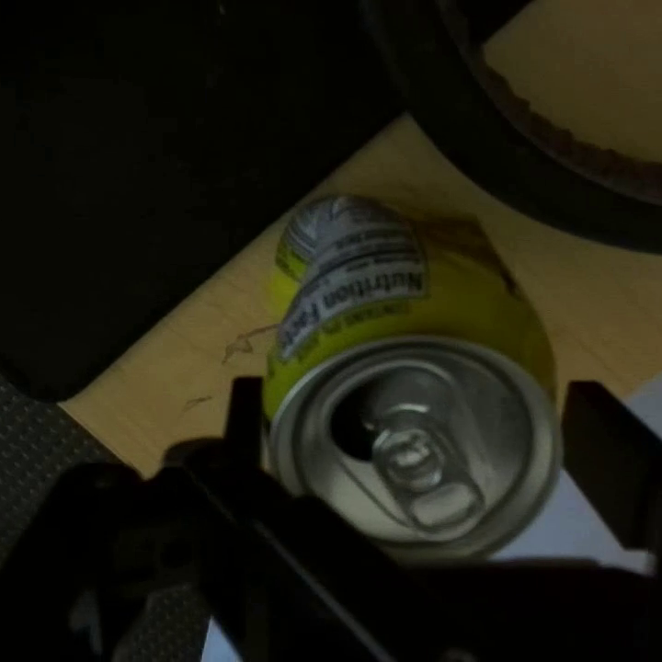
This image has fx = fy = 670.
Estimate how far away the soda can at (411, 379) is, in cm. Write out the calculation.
True size: about 6.1 cm
Edges: (266, 368), (555, 391)
Apparent size = sqrt((555 - 266)^2 + (391 - 368)^2) = 290 px
Distance from the camera = focal length * true size / apparent size = 670 * 6.1 / 290 = 14.1 cm
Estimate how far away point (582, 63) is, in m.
0.211
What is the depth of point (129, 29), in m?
0.212
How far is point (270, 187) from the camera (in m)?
0.228
